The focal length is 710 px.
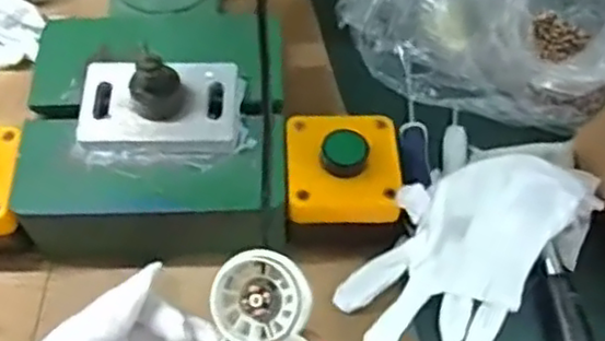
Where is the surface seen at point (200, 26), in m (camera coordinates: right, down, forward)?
(-0.072, -0.102, 0.502)

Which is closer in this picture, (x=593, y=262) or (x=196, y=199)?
(x=196, y=199)

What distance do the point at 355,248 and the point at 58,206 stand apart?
18.7 cm

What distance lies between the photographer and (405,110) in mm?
516

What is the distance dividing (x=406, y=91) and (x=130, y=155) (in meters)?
0.202

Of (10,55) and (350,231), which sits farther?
(10,55)

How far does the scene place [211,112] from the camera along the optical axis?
43.6cm

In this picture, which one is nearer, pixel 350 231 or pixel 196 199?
pixel 196 199

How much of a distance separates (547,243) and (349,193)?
0.128 meters

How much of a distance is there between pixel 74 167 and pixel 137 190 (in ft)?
0.138

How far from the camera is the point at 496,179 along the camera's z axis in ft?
1.404

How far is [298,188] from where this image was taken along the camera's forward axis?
0.421 metres

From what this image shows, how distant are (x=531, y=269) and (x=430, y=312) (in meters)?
0.067

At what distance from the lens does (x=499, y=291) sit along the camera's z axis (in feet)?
1.401

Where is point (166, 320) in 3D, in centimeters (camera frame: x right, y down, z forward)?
(-7.3, 8.1, 37.7)

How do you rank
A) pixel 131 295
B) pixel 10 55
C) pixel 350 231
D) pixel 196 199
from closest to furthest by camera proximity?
pixel 131 295 → pixel 196 199 → pixel 350 231 → pixel 10 55

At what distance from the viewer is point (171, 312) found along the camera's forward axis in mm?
379

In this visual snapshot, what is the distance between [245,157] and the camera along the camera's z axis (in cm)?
43.1

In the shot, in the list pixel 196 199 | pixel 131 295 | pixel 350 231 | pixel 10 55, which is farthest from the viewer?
pixel 10 55

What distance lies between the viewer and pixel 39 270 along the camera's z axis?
1.486 feet

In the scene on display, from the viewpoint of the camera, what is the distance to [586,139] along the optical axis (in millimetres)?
464

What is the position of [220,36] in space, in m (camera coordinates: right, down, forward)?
(-0.059, -0.096, 0.507)

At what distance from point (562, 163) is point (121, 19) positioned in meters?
0.310
